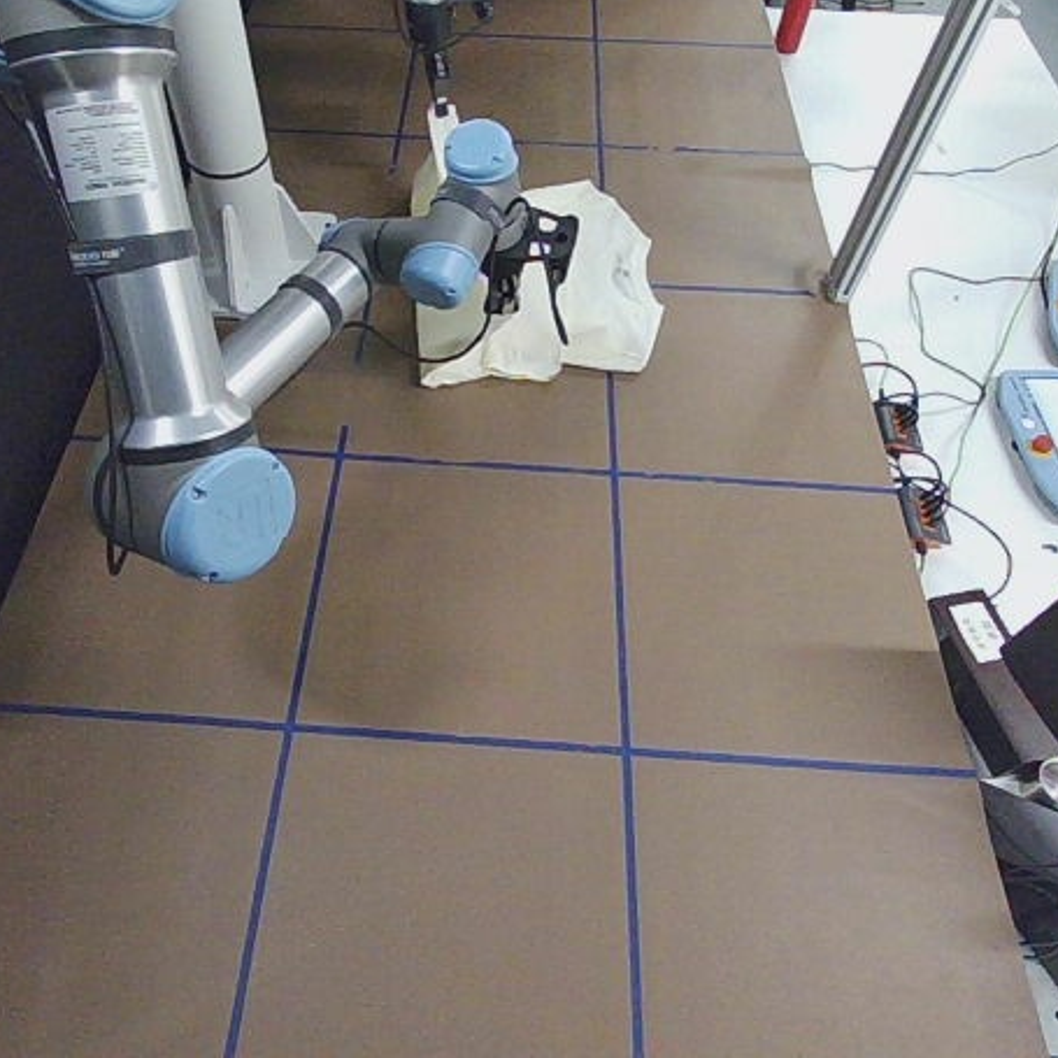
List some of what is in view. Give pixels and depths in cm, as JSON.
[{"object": "orange black connector block", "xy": [898, 422], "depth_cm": 137.5}, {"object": "aluminium frame post", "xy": [898, 184], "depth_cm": 123.7}]
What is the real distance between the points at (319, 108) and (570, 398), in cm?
91.1
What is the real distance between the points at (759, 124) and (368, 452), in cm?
111.8
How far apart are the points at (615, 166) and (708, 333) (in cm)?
45.7
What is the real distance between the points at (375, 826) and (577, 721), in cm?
26.4
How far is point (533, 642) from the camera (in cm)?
108.5
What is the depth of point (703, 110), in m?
1.774
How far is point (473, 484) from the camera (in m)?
1.222
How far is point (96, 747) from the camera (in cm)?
100.5
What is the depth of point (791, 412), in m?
1.304
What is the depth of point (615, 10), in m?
2.005
